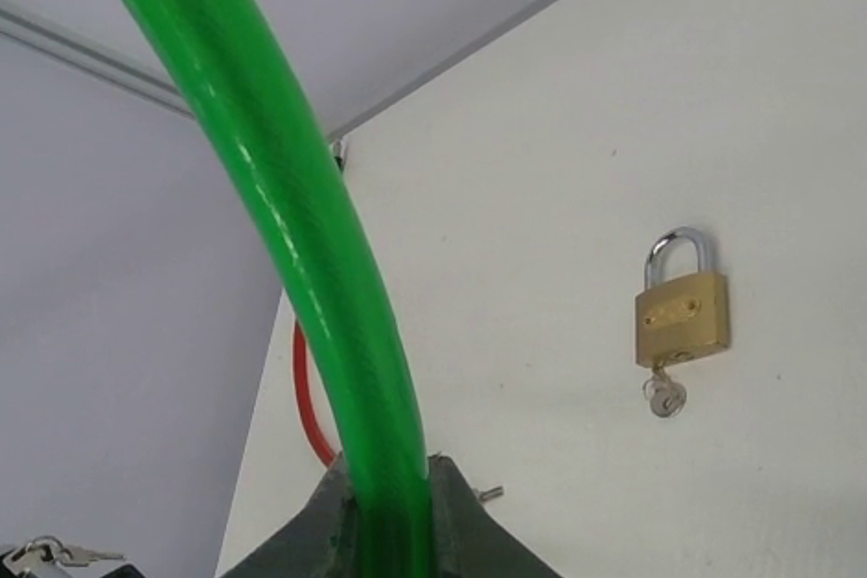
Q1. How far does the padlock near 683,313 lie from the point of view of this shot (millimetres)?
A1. 356 mm

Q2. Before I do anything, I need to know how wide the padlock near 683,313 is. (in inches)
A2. 1.8 in

